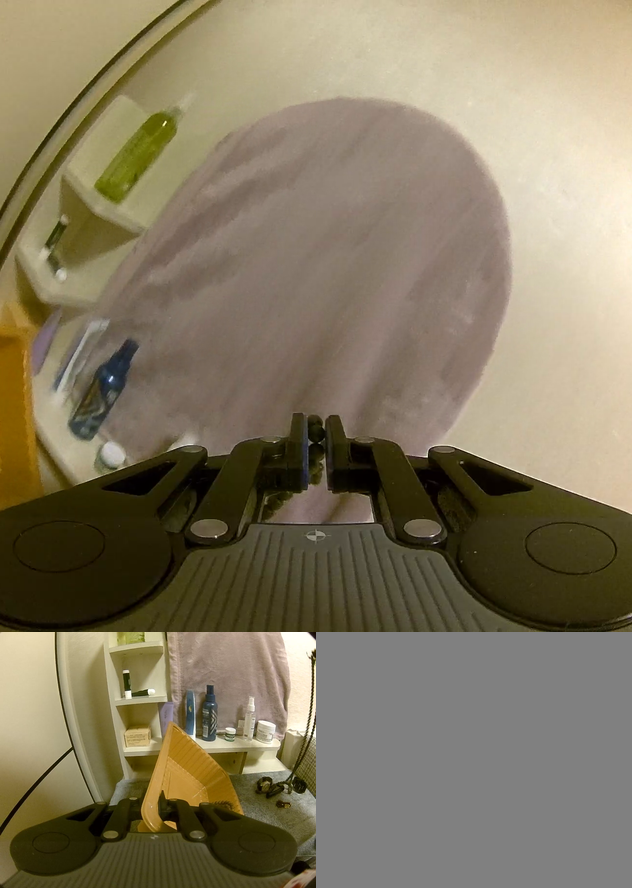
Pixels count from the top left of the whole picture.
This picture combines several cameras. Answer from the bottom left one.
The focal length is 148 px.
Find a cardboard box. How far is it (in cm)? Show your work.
Location: (137, 736)
Opposite edges: (124, 736), (150, 735)
Size in the image = sqrt((150 - 124)**2 + (736 - 735)**2) = 26 px
True size ~ 7.1 cm
Distance = focal length * true size / size in the image = 148 * 7.1 / 26 = 40.4 cm
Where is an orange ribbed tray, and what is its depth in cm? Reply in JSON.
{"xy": [189, 773], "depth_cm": 35.6}
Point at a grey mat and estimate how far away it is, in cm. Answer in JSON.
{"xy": [262, 809], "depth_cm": 26.8}
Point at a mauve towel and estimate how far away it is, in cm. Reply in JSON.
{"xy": [227, 677], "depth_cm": 33.4}
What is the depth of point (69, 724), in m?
0.389
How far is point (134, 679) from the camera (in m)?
0.369
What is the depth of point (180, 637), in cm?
28.9
